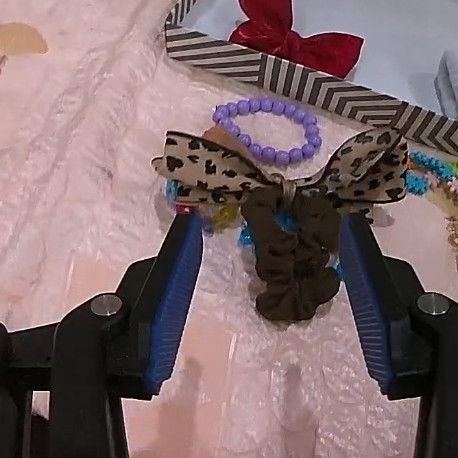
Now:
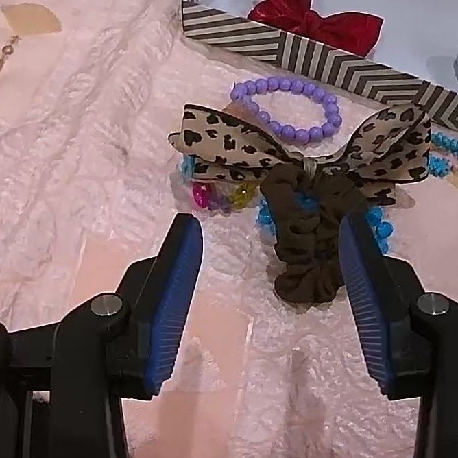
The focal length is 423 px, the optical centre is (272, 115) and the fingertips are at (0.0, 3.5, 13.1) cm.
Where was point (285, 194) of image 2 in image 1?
[265, 216]
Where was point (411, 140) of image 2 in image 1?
[388, 162]
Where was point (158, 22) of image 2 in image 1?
[142, 43]
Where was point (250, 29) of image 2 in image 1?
[232, 52]
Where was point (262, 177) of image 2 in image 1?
[243, 199]
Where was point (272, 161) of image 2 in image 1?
[252, 184]
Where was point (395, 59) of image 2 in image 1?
[376, 76]
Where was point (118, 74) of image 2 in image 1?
[103, 97]
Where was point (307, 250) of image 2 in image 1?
[286, 271]
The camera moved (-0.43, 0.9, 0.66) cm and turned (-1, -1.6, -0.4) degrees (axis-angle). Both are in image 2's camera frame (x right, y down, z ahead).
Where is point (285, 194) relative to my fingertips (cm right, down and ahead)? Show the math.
In image 1: (265, 216)
Lens distortion: too large to triangulate
Depth by eye ≈ 20.2 cm
Right of the camera = (x - centre x) · depth / focal length = (285 - 272) · 20.2 / 423 = 0.6 cm
Down from the camera = (y - centre y) · depth / focal length = (194 - 115) · 20.2 / 423 = 3.8 cm
Offset = (right, down, depth) - fingertips = (0.6, 3.8, 20.2) - (0.0, 3.5, 13.1) = (0.6, 0.3, 7.1) cm
Would closing now pinch that exact spot? no
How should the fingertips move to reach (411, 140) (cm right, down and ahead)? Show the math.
In image 1: (388, 162)
Lens distortion: small
Corrected for the turn = (388, 162) rotated by (1, 1.6, 0.4) degrees = (400, 156)
Shift in y = 156 - 140 = 16 px
Pixels from centre = 156 - 115 = 41 px
Depth = (focal length · move down - pixels from centre · move ahead) / shift = (423 · 0.9 - 41 · 0.66) / 16 = (380.7 - 27.06) / 16 = 353.64 / 16 = 22.1 cm
Right of the camera ≈ 7.6 cm
Down from the camera ≈ 1.3 cm
Offset = (right, down, depth) - fingertips = (7.6, 1.3, 22.1) - (0.0, 3.5, 13.1) = (7.6, -2.2, 9.0) cm
Would closing now pinch that exact spot? no
